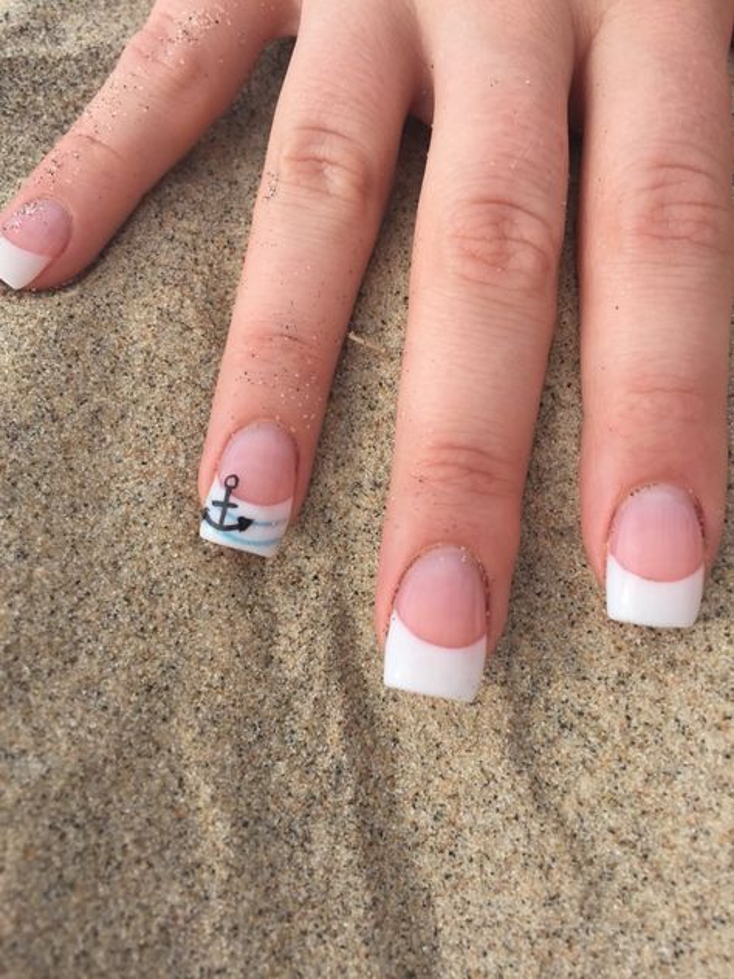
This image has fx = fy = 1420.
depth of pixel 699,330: 186 millimeters
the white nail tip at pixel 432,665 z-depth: 171 millimeters
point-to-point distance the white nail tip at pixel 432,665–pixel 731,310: 65 millimeters
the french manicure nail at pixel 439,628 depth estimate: 172 millimeters
